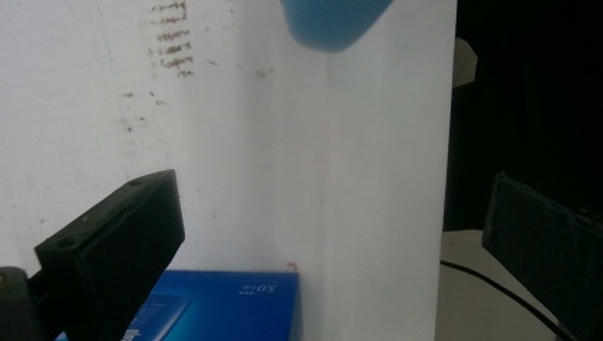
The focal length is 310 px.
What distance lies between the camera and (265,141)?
0.284 meters

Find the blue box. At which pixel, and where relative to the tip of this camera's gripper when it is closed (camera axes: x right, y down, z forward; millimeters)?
(219, 310), offset (-79, 111, 147)

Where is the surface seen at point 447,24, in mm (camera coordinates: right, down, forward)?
(119, -119, 250)

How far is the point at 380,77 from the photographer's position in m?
0.264

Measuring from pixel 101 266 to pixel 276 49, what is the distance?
239 mm

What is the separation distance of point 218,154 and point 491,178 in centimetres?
33.3

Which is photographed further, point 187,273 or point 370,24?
point 187,273

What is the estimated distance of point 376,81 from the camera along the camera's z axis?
0.869 ft

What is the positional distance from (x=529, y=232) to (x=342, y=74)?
21.5 centimetres

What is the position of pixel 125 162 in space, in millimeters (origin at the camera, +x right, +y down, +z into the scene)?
(-171, -8, 299)

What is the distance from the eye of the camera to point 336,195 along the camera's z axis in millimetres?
292

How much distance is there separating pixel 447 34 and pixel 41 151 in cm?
39.1

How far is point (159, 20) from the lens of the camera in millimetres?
265

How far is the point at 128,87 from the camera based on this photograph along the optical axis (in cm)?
28.1

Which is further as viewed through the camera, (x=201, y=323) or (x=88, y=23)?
(x=88, y=23)

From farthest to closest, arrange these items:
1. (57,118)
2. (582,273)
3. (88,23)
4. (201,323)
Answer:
(57,118), (88,23), (201,323), (582,273)

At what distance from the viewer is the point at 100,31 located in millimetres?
270

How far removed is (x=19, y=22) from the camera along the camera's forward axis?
0.896ft
